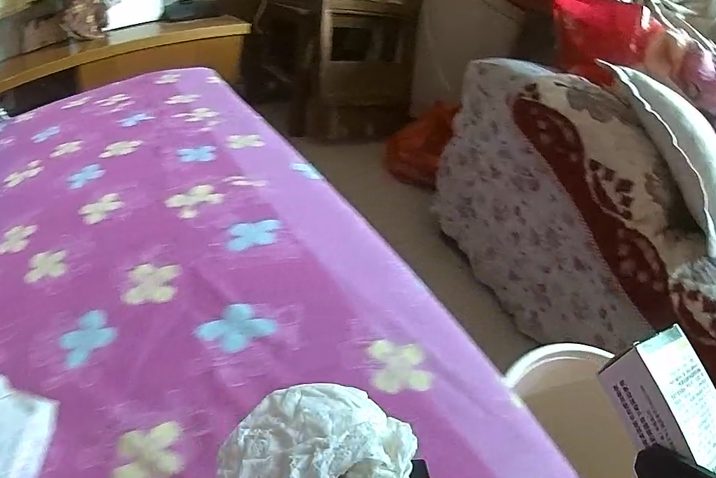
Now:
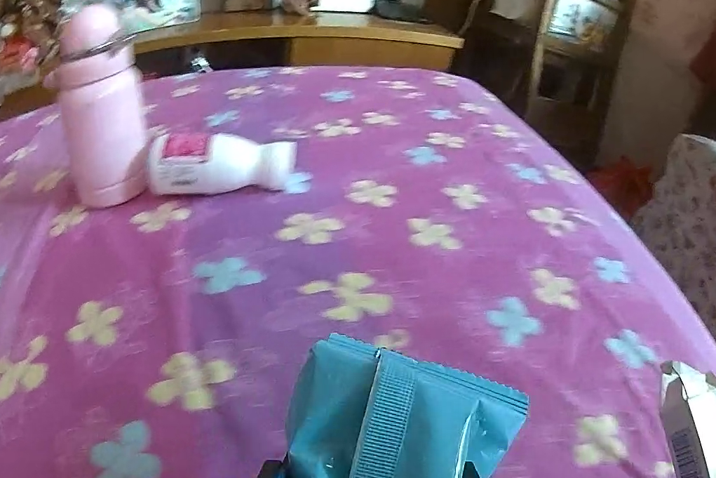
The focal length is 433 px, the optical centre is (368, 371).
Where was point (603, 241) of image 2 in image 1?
[258, 203]
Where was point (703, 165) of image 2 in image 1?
[497, 86]
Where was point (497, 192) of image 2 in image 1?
[142, 190]
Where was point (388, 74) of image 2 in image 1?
[111, 91]
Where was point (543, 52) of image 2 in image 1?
[331, 17]
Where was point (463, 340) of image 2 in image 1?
[31, 374]
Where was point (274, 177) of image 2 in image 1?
out of view
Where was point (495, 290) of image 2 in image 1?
[80, 307]
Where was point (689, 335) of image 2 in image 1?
[359, 284]
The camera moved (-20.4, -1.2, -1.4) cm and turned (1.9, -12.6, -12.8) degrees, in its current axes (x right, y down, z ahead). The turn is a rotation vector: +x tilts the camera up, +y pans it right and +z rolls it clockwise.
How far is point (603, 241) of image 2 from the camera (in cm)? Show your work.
In image 1: (258, 203)
Lens distortion: too large to triangulate
Depth by eye ≈ 34.8 cm
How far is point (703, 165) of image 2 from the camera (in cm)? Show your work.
In image 1: (497, 86)
Lens distortion: too large to triangulate
Depth by eye ≈ 63.1 cm
